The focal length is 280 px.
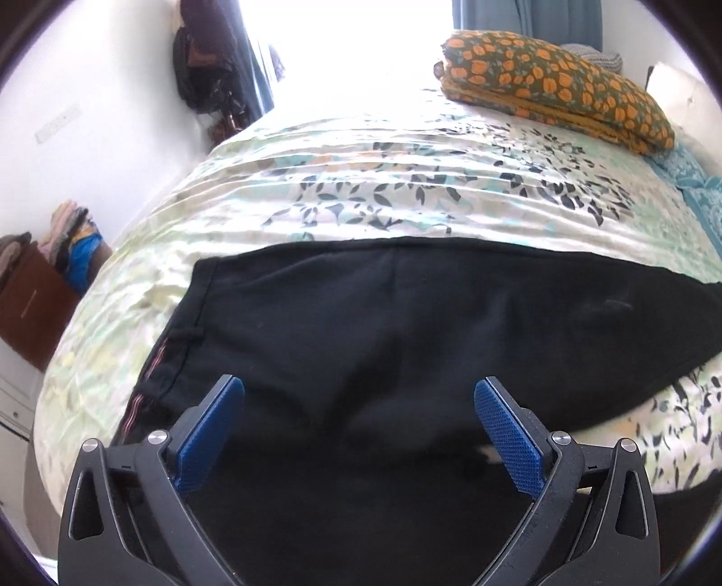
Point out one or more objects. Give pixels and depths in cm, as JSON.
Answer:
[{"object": "floral bed", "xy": [361, 194], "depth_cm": 35.7}]

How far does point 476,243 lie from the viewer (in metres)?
0.270

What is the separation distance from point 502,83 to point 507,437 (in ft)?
2.978

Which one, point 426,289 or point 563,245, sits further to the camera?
point 563,245

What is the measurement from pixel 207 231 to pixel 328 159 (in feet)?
0.784

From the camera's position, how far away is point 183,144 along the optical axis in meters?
1.651

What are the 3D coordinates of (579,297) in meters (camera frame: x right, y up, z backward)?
(0.222, 0.001, -0.214)

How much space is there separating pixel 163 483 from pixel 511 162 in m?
0.574

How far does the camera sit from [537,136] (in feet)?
1.735

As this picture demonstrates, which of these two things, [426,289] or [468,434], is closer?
[468,434]

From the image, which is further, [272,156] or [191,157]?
[191,157]

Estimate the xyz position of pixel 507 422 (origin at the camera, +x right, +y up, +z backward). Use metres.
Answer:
(0.051, -0.042, -0.078)

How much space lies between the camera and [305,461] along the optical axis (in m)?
0.146

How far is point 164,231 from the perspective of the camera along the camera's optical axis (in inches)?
15.43

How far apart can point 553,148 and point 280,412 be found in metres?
0.762

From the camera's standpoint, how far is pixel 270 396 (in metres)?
0.171

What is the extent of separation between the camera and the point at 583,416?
0.141 meters

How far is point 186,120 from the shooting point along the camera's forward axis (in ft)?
5.193
